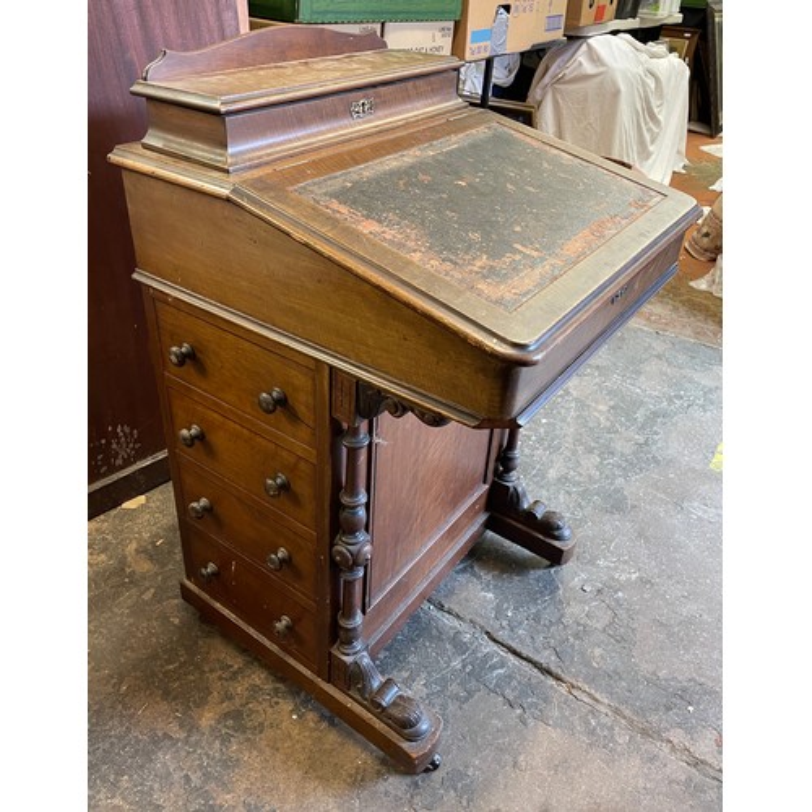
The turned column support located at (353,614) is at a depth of 1.50 m.
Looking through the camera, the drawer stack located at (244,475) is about 1.47 m away.
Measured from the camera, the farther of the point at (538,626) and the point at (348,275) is the point at (538,626).
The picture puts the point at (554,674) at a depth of 1.68 m.
